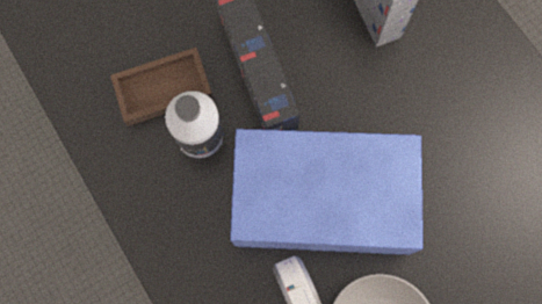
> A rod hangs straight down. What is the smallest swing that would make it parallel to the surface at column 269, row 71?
Roughly 90 deg
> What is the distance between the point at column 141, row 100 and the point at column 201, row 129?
Roughly 6.0 inches
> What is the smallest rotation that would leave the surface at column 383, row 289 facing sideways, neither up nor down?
Roughly 51 deg
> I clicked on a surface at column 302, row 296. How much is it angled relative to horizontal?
Roughly 6 deg
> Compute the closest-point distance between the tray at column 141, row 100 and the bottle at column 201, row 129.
Roughly 0.5 inches
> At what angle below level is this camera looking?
Roughly 78 deg
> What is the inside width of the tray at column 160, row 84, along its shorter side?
Roughly 2.1 inches
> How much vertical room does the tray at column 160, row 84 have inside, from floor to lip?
Roughly 0.6 inches
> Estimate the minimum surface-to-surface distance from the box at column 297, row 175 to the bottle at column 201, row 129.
Roughly 1.0 inches
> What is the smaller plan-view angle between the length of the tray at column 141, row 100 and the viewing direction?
Roughly 74 deg
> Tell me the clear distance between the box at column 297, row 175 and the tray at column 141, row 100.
Roughly 3.0 inches
